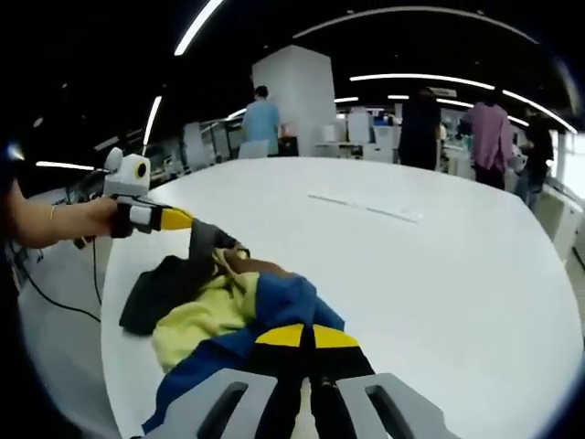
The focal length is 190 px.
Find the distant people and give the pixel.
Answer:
(490, 135)

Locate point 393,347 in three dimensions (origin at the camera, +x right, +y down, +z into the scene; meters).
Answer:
(0.085, 0.106, 0.145)

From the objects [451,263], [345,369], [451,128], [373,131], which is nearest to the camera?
[345,369]

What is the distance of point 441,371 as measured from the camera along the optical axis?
107mm

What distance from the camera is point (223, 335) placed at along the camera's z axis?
0.146 meters

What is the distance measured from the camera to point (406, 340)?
14.8 cm

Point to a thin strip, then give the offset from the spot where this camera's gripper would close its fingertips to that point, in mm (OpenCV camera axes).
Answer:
(366, 208), offset (132, -116, 288)

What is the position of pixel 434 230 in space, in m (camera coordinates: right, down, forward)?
(0.251, -0.010, 0.306)

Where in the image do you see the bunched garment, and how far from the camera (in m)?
(228,306), 0.180 m

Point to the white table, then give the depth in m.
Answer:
[439,274], 0.212 m

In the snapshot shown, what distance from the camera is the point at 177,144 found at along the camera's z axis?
3.991 meters

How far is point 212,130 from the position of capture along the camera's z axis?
4471mm

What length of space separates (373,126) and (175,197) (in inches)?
90.31

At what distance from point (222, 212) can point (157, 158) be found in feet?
16.947

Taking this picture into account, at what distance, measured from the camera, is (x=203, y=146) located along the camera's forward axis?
447.9 cm

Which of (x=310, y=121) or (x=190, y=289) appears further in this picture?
(x=310, y=121)

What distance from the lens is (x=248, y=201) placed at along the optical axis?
1.783 ft

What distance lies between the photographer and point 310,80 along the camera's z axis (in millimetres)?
2388

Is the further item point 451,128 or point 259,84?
point 451,128

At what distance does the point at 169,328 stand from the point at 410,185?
2.229 ft

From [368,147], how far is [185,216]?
7.793ft
